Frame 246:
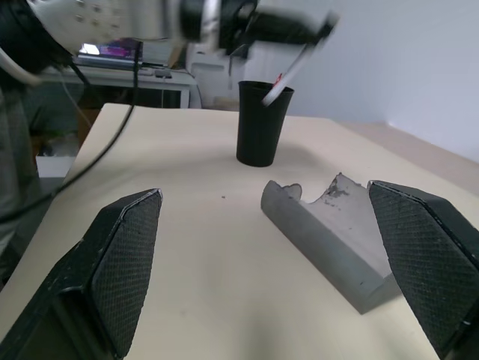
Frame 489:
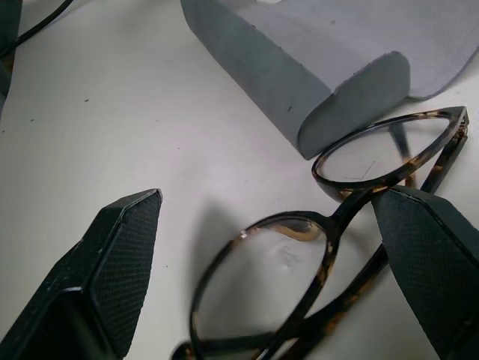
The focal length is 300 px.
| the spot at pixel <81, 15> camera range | 12in |
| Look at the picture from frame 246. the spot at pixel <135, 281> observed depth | 3in |
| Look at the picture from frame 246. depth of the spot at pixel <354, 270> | 9in |
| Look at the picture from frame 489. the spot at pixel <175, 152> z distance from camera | 6in |
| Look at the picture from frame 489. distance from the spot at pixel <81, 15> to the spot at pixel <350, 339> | 14in |
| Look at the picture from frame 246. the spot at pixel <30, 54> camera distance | 10in |
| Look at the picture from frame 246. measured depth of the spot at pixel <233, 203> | 14in |
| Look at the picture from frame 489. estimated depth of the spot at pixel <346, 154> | 5in |
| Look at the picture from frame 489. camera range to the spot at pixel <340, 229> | 4in |
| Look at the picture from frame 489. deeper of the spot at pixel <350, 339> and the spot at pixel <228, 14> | the spot at pixel <228, 14> |
